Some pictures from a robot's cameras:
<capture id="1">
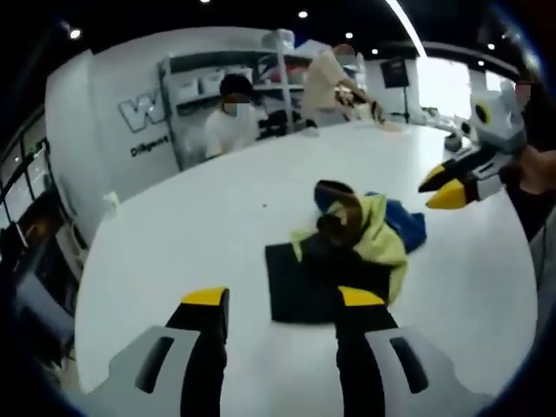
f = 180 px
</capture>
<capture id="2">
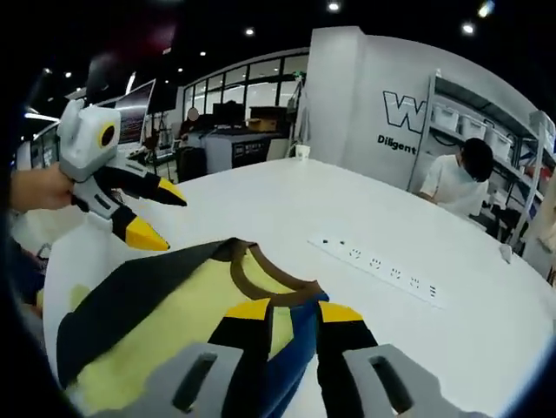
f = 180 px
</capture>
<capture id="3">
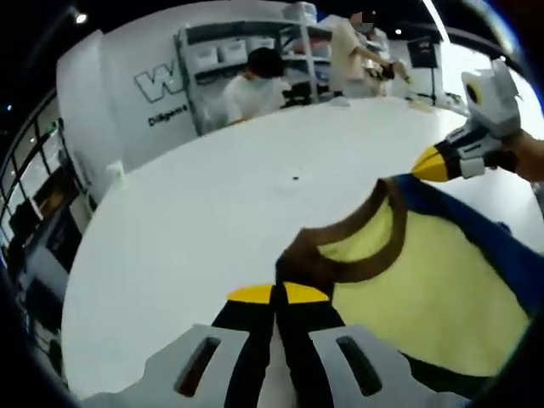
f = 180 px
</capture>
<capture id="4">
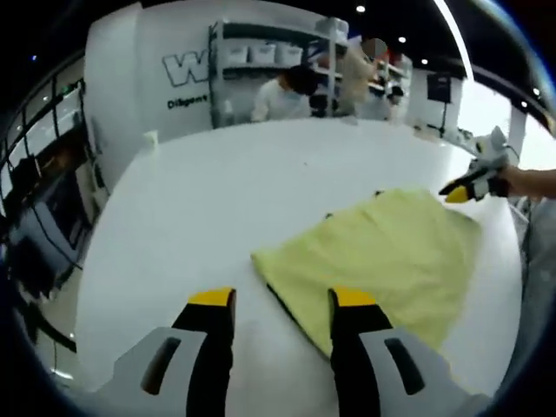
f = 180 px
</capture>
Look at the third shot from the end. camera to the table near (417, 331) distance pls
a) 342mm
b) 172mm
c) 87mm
b

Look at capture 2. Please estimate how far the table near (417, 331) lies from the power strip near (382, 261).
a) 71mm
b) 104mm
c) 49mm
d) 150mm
d

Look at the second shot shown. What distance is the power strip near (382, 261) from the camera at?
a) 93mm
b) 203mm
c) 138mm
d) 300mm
d

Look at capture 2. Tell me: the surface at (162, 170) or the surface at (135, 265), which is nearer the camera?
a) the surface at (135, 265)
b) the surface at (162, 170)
a

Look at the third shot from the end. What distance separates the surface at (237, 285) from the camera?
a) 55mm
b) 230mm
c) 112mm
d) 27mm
b

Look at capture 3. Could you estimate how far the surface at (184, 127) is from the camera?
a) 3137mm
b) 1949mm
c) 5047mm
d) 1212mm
b

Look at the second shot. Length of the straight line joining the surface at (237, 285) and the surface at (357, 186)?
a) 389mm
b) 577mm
b

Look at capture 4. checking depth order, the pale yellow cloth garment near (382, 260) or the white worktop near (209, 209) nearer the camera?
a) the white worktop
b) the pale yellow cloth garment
b

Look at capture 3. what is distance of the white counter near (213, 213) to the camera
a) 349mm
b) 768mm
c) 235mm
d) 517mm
c

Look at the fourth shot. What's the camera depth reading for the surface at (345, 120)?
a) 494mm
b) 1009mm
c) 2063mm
b

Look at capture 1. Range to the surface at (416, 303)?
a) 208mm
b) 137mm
a

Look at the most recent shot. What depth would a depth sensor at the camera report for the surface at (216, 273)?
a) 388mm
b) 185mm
b

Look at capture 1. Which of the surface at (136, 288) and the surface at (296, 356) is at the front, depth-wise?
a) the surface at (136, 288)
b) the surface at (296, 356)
b

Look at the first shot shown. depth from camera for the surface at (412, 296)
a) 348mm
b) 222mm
b

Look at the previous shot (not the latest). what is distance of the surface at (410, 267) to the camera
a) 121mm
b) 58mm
a

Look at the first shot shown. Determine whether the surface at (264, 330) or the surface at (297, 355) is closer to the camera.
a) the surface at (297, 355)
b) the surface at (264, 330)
a

